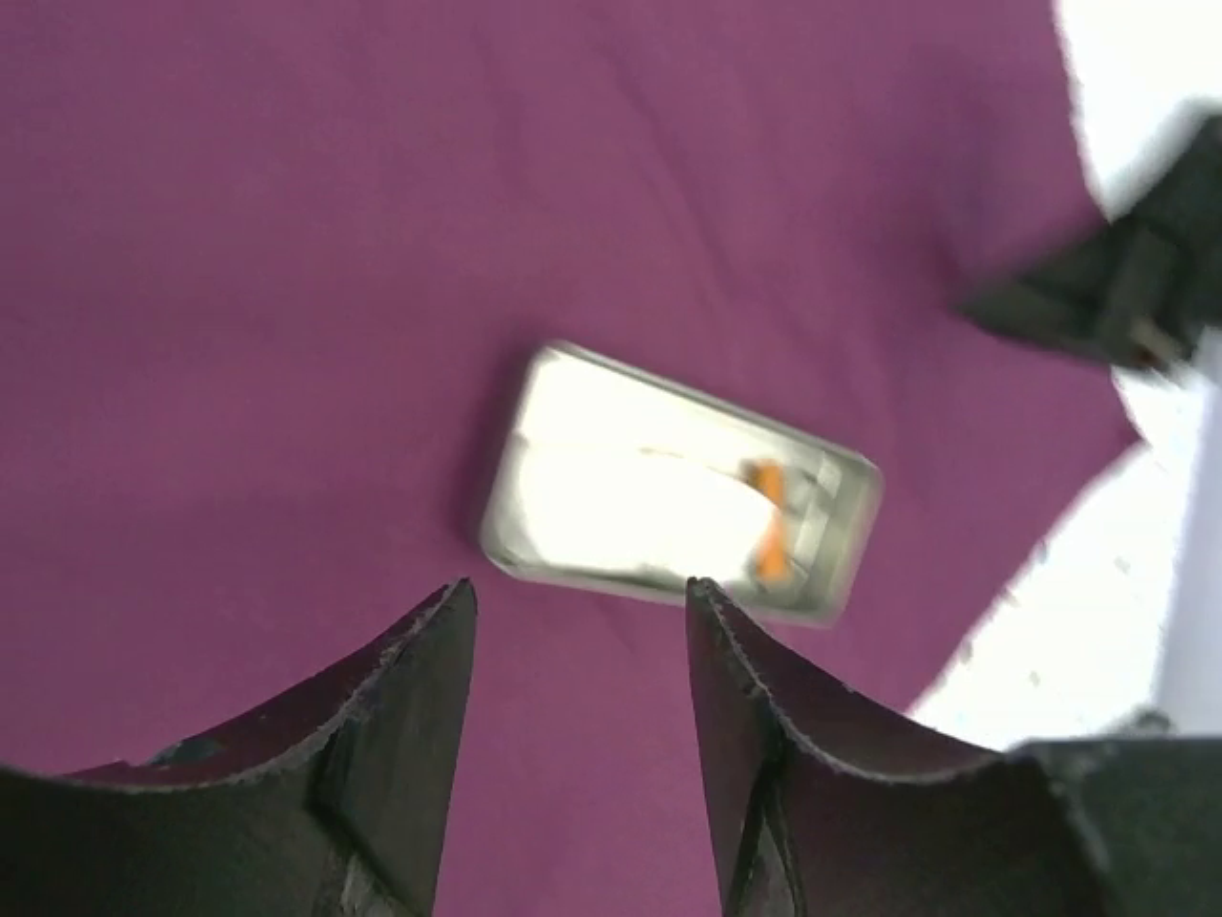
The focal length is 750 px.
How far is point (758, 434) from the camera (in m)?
0.361
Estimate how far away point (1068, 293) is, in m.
0.328
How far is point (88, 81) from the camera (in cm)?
20.5
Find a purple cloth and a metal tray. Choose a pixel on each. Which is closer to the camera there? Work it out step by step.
Purple cloth: at (302, 228), depth ~ 24.0 cm
Metal tray: at (587, 405), depth ~ 30.7 cm
Compare the depths: 24.0 < 30.7
Closer to the camera: purple cloth
